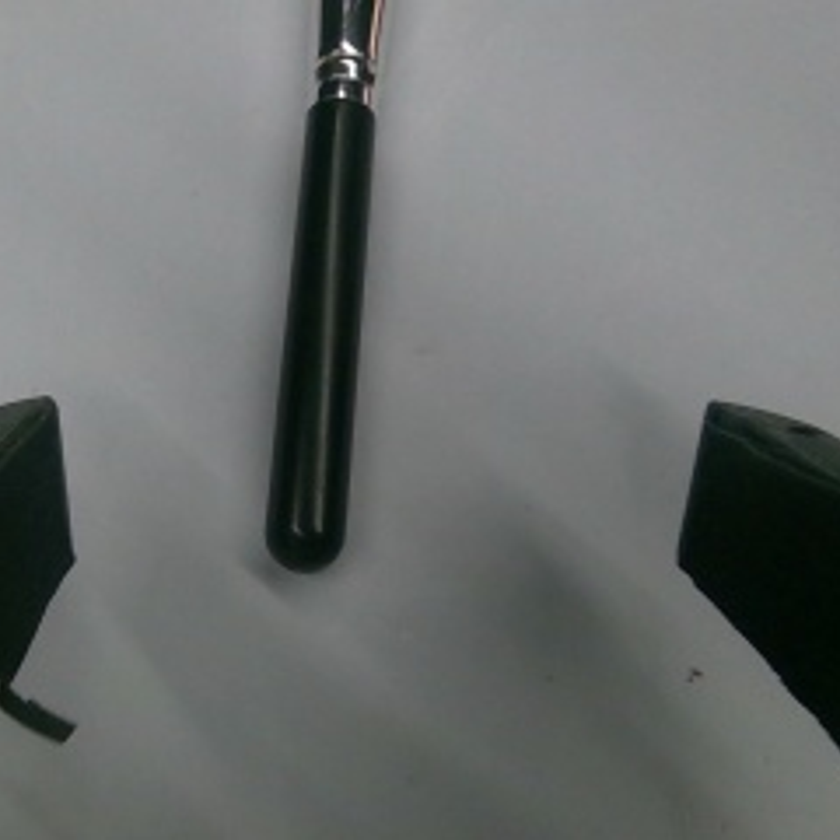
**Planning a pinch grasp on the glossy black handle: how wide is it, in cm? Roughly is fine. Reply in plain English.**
Side to side, the width of the glossy black handle is about 1cm.

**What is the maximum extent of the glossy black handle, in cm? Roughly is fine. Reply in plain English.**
Taking its longest dimension, the glossy black handle measures about 7cm.

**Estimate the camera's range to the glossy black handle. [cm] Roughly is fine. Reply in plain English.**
From the lens, the glossy black handle is about 11cm away.

